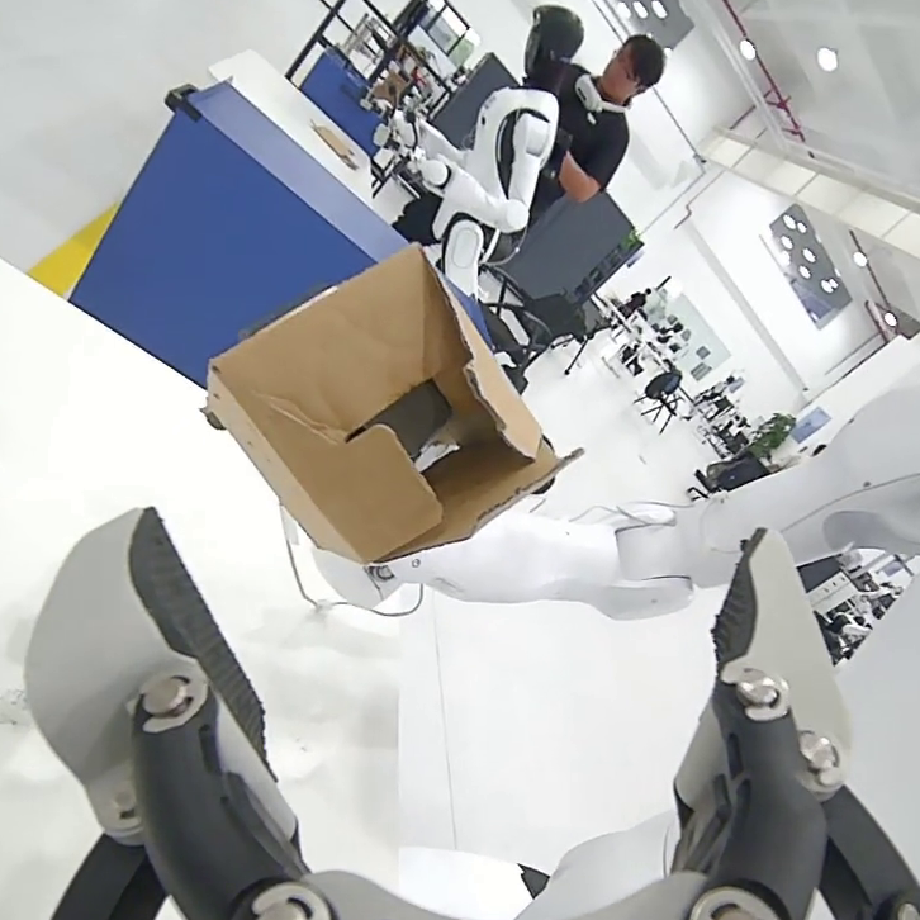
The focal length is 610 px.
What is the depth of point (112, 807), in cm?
7.6
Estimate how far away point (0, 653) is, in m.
0.351
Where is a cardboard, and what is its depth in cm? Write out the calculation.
Location: (380, 376)
Endpoints: (298, 307), (464, 537)
Size in pixels = √((464 - 298)² + (537 - 307)²) = 284 px
Real size ≈ 9.1 cm
Distance = focal length · real size / size in pixels = 610 · 9.1 / 284 = 19.5 cm
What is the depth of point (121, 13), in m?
3.117
